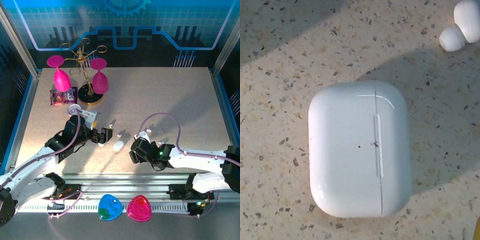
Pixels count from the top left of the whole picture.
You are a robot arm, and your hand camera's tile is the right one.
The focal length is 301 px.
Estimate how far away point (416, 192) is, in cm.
14.2
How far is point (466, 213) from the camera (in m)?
0.140
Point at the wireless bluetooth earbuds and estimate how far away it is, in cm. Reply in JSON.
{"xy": [465, 23], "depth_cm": 14.1}
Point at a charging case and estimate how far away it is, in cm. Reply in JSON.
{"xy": [360, 149], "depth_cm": 12.4}
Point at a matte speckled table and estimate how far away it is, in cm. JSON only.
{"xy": [255, 188], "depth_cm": 14.3}
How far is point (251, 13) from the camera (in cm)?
15.6
